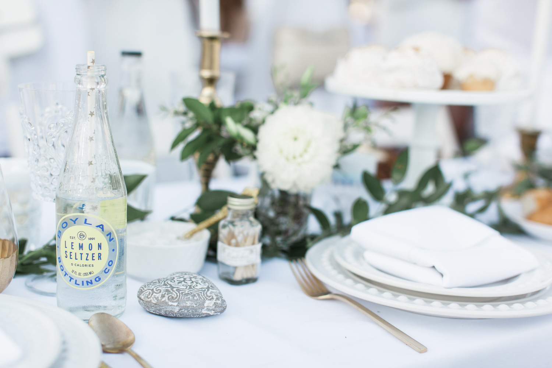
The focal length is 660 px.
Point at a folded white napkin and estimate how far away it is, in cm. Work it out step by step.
Position in the image: (440, 248)
Edge pixels: (350, 234), (537, 264)
Size in pixels = √((537 - 350)² + (264 - 234)²) = 189 px
Actual size ≈ 19.4 cm
Distance from the camera = focal length × actual size / size in pixels = 660 × 19.4 / 189 = 67.7 cm
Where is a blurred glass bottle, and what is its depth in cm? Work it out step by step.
Position in the image: (134, 132)
Edge pixels: (127, 51), (142, 209)
Size in pixels = √((142 - 127)² + (209 - 51)²) = 159 px
Actual size ≈ 19.4 cm
Distance from the camera = focal length × actual size / size in pixels = 660 × 19.4 / 159 = 80.5 cm
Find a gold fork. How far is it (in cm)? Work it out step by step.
Position in the image: (325, 293)
Edge pixels: (289, 265), (426, 351)
Size in pixels = √((426 - 289)² + (351 - 265)²) = 162 px
Actual size ≈ 16.7 cm
Distance from the camera = focal length × actual size / size in pixels = 660 × 16.7 / 162 = 68.0 cm
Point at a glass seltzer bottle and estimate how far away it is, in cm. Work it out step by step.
Position in the image: (91, 208)
Edge pixels: (91, 51), (91, 314)
Size in pixels = 314 - 51 = 263 px
Actual size ≈ 23.3 cm
Distance from the camera = focal length × actual size / size in pixels = 660 × 23.3 / 263 = 58.5 cm
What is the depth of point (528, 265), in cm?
66.5
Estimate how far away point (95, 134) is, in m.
0.590
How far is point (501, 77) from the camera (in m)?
0.929
